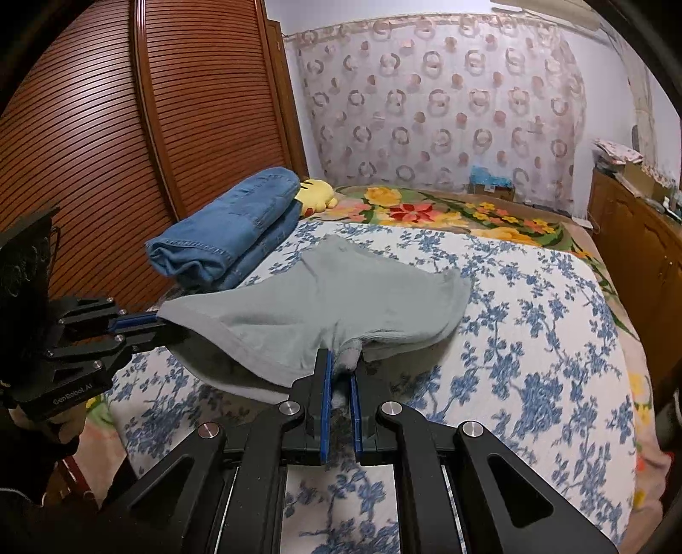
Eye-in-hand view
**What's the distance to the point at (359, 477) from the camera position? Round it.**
The depth is 17 centimetres.

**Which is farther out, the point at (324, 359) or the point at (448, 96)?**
It's the point at (448, 96).

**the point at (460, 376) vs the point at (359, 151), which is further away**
Probably the point at (359, 151).

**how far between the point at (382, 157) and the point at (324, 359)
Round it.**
The distance is about 211 centimetres.

